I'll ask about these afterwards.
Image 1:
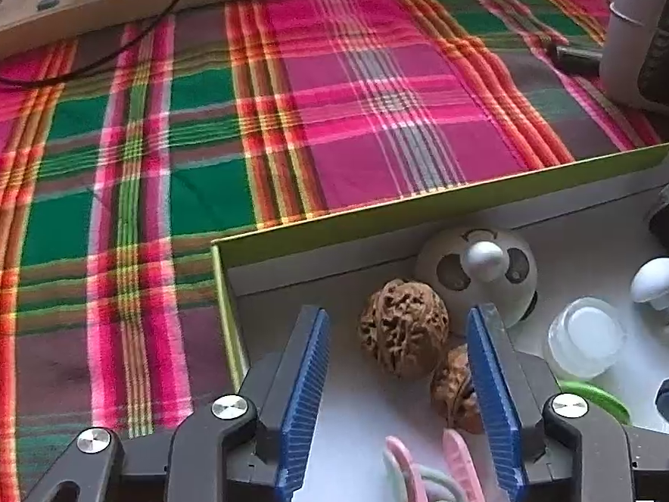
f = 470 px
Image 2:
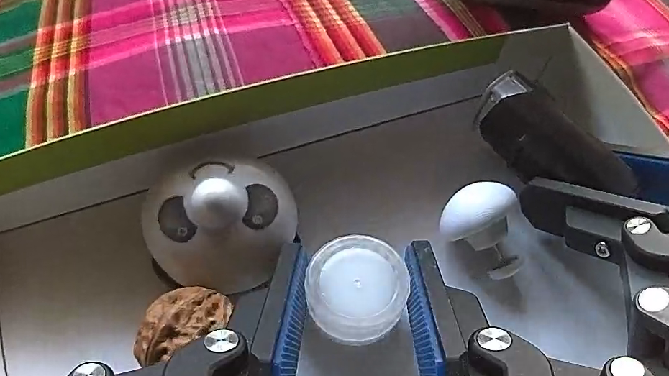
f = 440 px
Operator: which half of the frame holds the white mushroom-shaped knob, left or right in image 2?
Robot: left
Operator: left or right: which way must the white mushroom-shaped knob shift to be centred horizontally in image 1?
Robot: left
